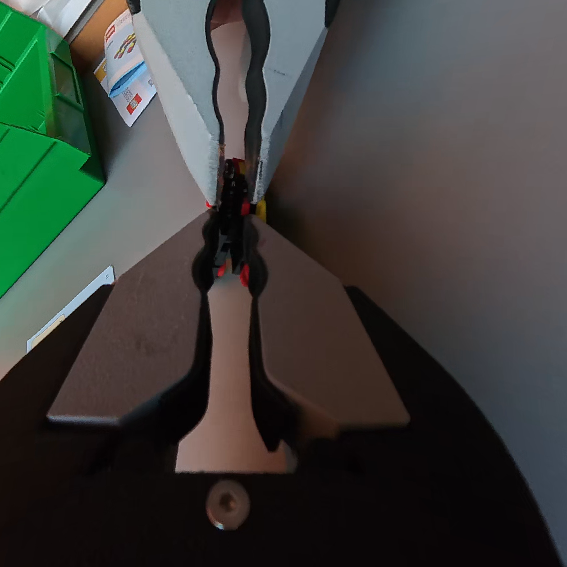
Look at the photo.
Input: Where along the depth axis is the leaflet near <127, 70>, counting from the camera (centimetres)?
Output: 27.2
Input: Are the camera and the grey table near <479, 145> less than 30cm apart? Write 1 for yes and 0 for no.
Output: 1
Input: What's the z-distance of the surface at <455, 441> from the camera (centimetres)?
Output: 6.9
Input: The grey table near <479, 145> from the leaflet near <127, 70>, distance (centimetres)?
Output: 27.2
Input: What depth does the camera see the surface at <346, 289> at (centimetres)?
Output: 9.8
